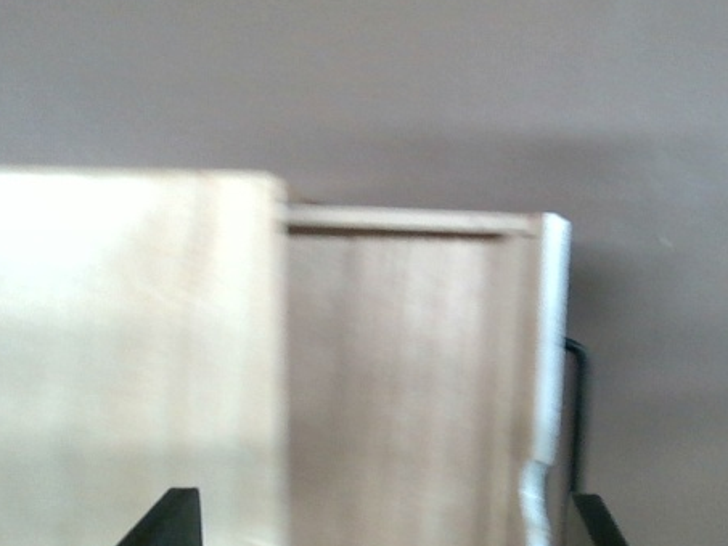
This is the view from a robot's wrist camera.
Prompt: Say which is more distant from the camera: the surface at (388, 166) or the surface at (527, 452). Reply in plain English.
Response: Probably the surface at (388, 166).

Prompt: Next: the surface at (121, 509) or the surface at (633, 32), which is closer to the camera? Reply in plain English.
Response: The surface at (121, 509), I think.

Prompt: Please estimate how far the surface at (633, 32) lies from the surface at (527, 452). Reply in plain English.
Response: approx 369 millimeters

Prompt: Along the viewing direction, how far away is the surface at (383, 42)? Reply in plain English.
Response: Somewhere near 514 millimeters.

Prompt: How far back from the lens is the surface at (495, 183)? Reply in plain English.
Response: That's 519 millimeters.

Prompt: I need the actual distance from the surface at (388, 166) to the surface at (418, 195), not the on-screen one. Reply in plain English.
Response: Around 34 millimeters, point to point.

Prompt: What's the distance from my viewpoint to the surface at (418, 195)? Reply in plain English.
Response: The depth is 518 millimeters.

